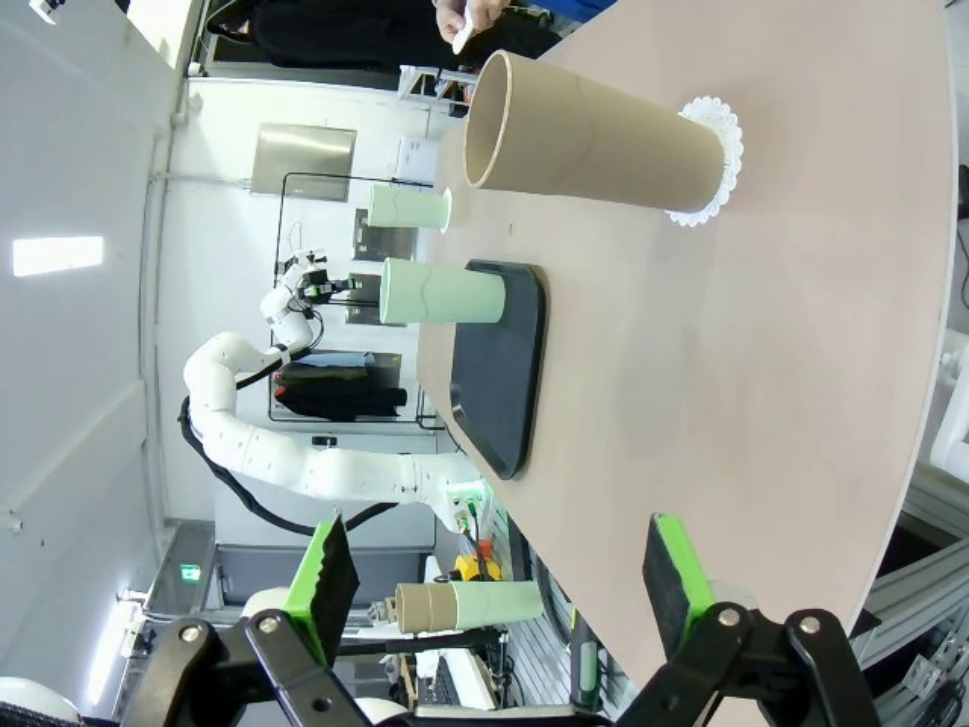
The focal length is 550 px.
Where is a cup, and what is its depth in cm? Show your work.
Position in the image: (418, 294)
Edges: (442, 267), (442, 321)
Apparent size = 321 − 267 = 54 px
Physical size ≈ 7.1 cm
Depth = focal length × physical size / apparent size = 550 × 7.1 / 54 = 72.3 cm
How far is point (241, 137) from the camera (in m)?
3.804
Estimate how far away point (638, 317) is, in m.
0.428
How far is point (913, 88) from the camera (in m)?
0.180
